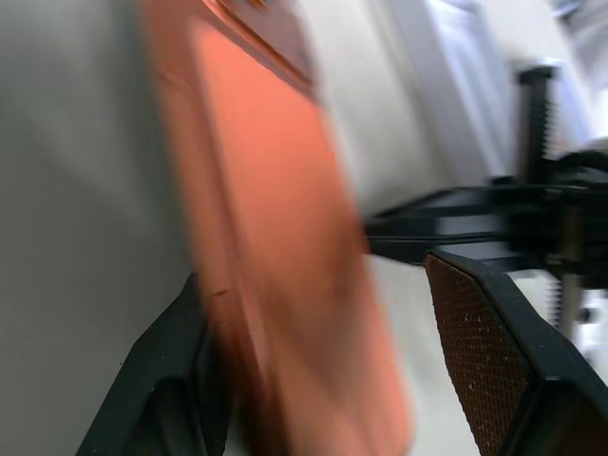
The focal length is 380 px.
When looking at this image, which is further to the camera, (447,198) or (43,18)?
(447,198)

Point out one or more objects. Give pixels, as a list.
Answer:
- phone (286,247)

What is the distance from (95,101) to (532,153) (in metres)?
0.15

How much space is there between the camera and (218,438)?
6.5 centimetres

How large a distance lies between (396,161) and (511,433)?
0.469 ft

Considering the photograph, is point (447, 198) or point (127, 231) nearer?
point (127, 231)

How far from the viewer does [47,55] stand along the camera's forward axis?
3.47 inches

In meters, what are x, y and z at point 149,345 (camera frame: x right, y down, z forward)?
(-0.026, 0.020, 0.063)

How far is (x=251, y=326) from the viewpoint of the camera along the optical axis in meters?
0.07

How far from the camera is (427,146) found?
210 millimetres

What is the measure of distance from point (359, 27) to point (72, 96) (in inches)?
6.24

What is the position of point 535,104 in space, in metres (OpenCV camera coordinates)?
(0.089, -0.048, 0.143)

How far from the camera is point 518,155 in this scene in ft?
0.49

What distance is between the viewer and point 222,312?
0.222 feet

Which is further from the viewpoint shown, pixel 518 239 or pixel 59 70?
pixel 518 239

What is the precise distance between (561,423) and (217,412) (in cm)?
5.6

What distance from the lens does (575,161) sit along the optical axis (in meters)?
0.14

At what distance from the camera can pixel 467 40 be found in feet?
0.92
